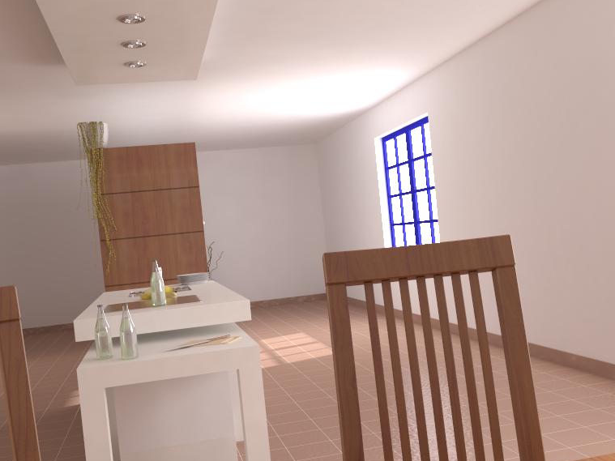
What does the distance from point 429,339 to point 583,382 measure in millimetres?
3627

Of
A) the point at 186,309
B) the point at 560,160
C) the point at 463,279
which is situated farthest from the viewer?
the point at 463,279

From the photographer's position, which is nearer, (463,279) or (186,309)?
(186,309)

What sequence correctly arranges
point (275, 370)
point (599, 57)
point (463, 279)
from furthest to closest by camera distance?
point (463, 279) → point (275, 370) → point (599, 57)

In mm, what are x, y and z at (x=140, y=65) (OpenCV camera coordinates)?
(-1146, -1135, 4988)

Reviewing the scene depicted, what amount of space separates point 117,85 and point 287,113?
2.60 metres

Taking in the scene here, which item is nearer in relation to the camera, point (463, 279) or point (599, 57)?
point (599, 57)

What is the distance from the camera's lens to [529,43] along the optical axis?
5044mm

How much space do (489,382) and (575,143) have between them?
12.4 feet

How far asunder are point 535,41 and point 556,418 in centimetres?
262

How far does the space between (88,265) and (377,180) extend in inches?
187

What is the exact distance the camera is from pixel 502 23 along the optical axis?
5.34 metres

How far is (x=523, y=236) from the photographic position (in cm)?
537

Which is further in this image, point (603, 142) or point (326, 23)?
point (326, 23)

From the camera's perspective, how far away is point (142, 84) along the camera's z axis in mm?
6223

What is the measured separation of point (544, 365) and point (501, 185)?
1.45m

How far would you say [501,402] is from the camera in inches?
164

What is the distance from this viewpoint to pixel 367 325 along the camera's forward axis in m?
7.99

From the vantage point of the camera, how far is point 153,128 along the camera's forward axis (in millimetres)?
8555

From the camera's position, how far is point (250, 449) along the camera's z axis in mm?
3015

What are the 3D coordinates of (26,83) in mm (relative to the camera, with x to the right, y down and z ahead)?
(-2233, -1171, 5786)

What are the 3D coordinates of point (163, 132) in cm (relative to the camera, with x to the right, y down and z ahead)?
(-178, -121, 893)

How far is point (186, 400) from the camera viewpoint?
343 cm
